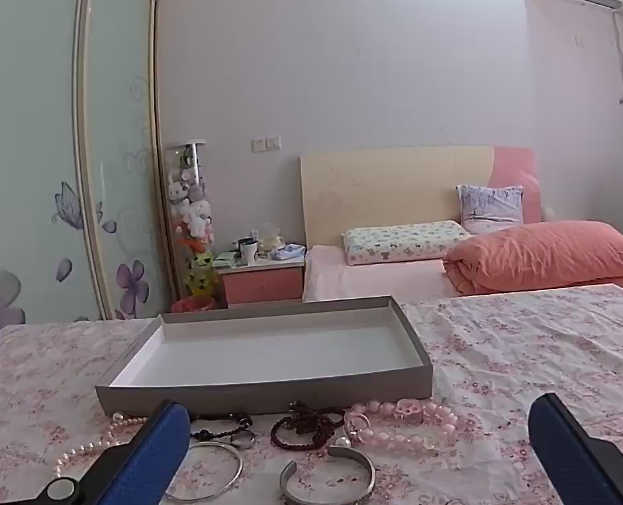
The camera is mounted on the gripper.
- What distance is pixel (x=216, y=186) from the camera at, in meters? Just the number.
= 2.48
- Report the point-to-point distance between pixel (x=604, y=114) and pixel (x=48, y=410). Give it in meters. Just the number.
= 3.32
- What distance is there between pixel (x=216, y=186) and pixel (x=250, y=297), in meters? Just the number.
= 0.75
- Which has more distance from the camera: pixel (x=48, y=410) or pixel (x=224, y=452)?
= pixel (x=48, y=410)
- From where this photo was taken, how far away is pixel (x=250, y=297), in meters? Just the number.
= 2.23
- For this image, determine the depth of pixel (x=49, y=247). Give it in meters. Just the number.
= 1.35
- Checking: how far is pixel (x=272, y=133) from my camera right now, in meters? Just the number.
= 2.41
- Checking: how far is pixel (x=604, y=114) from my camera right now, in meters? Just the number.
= 2.30
